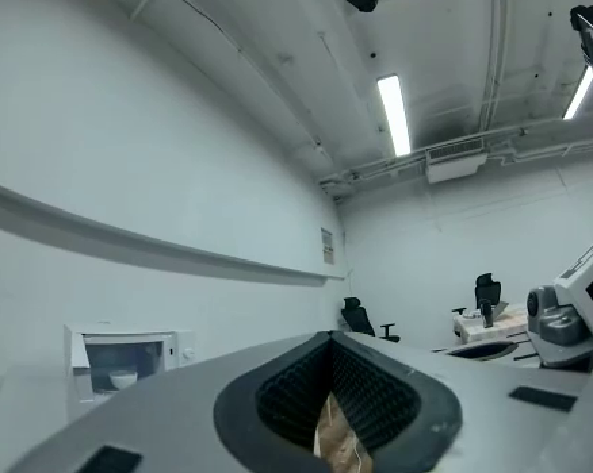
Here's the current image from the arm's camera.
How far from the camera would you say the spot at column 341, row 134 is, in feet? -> 8.1 feet
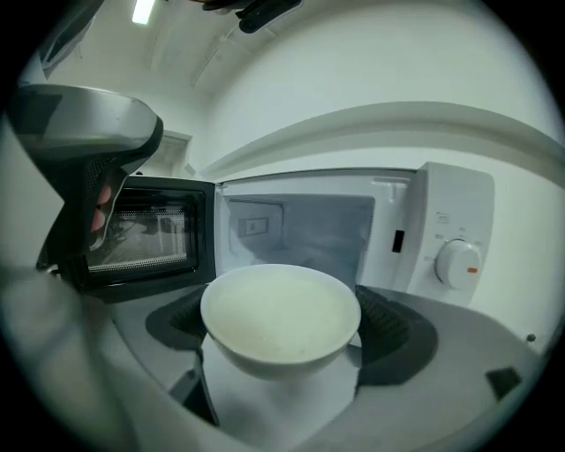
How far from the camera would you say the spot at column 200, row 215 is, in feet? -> 0.8 feet
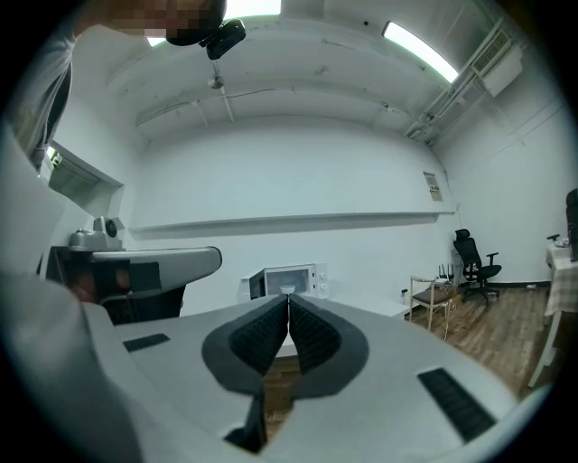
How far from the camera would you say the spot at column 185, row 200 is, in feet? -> 4.2 feet
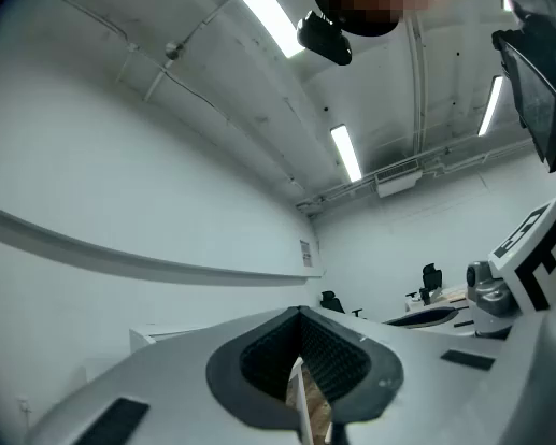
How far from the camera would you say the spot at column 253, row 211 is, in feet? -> 7.1 feet
